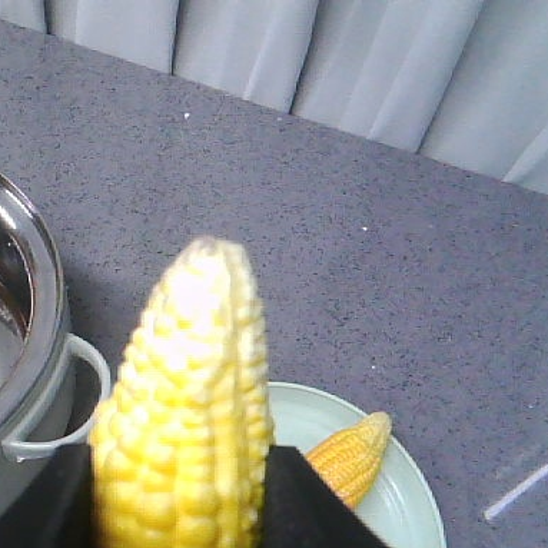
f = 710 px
Q: alignment move for the white plate seen at (x=398, y=508) (inches)?
A: right 5.5, then down 7.7
Q: Would the white plate seen at (x=398, y=508) remain out ahead of the end effector after it moves 15 inches forward?
A: No.
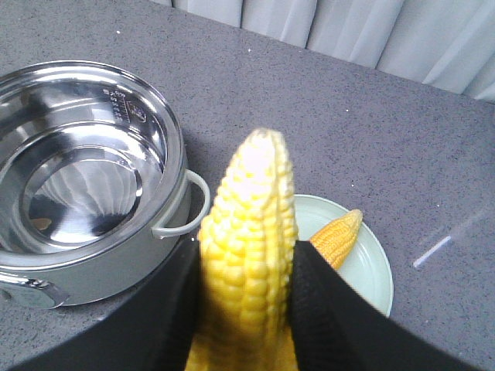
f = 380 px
Q: alignment move for the green plate seen at (x=365, y=270) (inches)?
A: right 5.5, then down 7.6
Q: Would the green plate seen at (x=365, y=270) remain out ahead of the end effector after it moves 6 inches forward?
A: Yes.
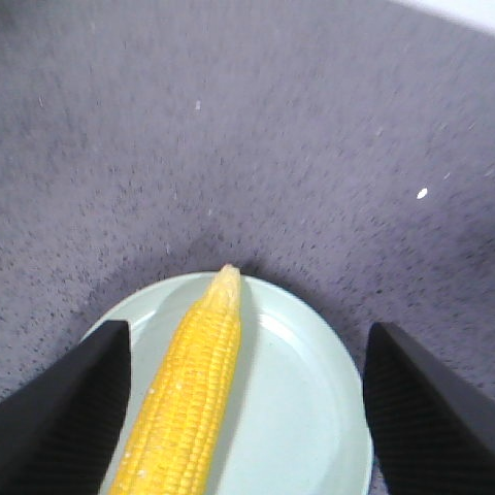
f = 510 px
Q: alignment move for the cob seen at (x=170, y=446) (inches)?
A: left 1.6, then down 5.1
Q: Would the green plate seen at (x=294, y=435) remain out ahead of the end effector after it moves 10 inches forward?
A: No.
